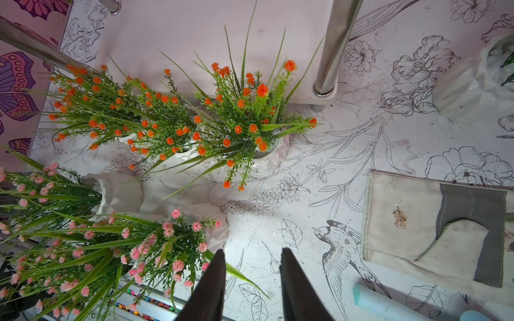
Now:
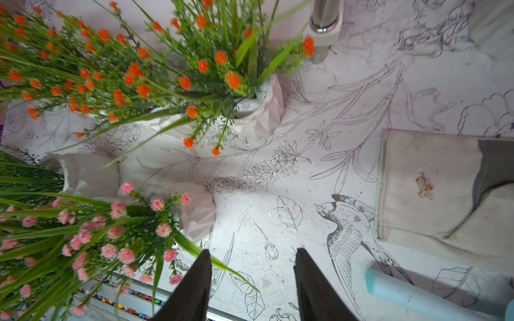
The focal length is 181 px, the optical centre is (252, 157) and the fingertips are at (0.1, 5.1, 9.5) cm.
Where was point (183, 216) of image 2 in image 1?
[207, 234]
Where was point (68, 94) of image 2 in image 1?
[127, 136]
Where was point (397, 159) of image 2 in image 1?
[379, 194]
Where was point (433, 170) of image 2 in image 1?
[406, 205]
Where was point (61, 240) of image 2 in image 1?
[110, 250]
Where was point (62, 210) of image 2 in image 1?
[123, 228]
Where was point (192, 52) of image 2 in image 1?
[230, 119]
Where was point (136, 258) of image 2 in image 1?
[183, 268]
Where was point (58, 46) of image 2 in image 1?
[124, 101]
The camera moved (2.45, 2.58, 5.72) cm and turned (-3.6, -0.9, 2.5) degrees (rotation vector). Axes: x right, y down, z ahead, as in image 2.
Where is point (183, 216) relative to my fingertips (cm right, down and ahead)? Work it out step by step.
In image 1: (207, 234)
Lens distortion: small
With the camera's turn undone = (207, 234) rotated by (3.6, 0.9, -2.5) degrees = (214, 222)
Disparity in x = 214 - 183 = 31 px
Pixels from centre = 214 - 252 = -38 px
Depth = (focal length * move right - pixels from centre * move ahead) / disparity = (181 * 2.45 - (-38) * 5.72) / 31 = (443.45 - (-217.36)) / 31 = 660.81 / 31 = 21.3 cm
Right of the camera ~ -8.0 cm
Down from the camera ~ 6.5 cm
From the fingertips = (right, down, depth) - fingertips = (-8.0, 6.5, 21.3) - (0.1, 5.1, 9.5) = (-8.1, 1.4, 11.8) cm
Between the fingers? no
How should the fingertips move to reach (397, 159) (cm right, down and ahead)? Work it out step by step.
In image 1: (379, 194)
Lens distortion: small, but non-square pixels can throw off triangulation
Depth by eye ~ 22.1 cm
Right of the camera = (x - centre x) * depth / focal length = (397 - 252) * 22.1 / 181 = 17.7 cm
Down from the camera = (y - centre y) * depth / focal length = (159 - 157) * 22.1 / 181 = 0.2 cm
From the fingertips = (right, down, depth) - fingertips = (17.7, 0.2, 22.1) - (0.1, 5.1, 9.5) = (17.6, -4.9, 12.6) cm
Between the fingers? no
